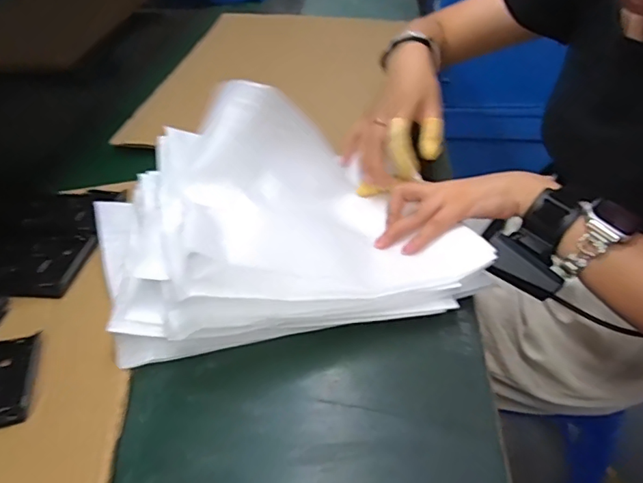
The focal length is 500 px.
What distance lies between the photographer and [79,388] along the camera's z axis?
35.1 centimetres

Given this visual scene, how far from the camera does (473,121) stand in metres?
1.453

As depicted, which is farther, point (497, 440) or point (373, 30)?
point (373, 30)

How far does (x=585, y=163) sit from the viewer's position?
0.583 metres

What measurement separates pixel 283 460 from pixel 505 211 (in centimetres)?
28.0

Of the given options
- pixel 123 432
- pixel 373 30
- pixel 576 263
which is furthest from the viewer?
pixel 373 30

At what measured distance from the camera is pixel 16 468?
30.6cm

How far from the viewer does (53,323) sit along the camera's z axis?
0.394 meters

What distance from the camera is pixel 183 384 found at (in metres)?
0.367

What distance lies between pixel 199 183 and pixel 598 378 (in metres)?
0.507

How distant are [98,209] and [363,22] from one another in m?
0.783

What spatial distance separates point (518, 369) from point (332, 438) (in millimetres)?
363

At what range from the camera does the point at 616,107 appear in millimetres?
517

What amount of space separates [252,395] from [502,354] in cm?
37.4

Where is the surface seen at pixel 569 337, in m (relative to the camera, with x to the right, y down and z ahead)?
(0.285, 0.111, 0.605)

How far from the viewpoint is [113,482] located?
0.308 metres

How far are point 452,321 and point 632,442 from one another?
2.735ft

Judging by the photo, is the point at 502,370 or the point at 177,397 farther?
the point at 502,370

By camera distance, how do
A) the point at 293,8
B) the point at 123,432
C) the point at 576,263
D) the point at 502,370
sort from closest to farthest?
the point at 123,432 < the point at 576,263 < the point at 502,370 < the point at 293,8

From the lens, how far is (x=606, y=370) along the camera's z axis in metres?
0.596

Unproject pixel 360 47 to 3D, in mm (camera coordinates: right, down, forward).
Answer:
(81, -412, 1083)

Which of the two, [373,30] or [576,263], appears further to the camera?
[373,30]

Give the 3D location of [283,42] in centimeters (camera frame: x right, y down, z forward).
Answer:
(-8.5, -43.3, 109.9)
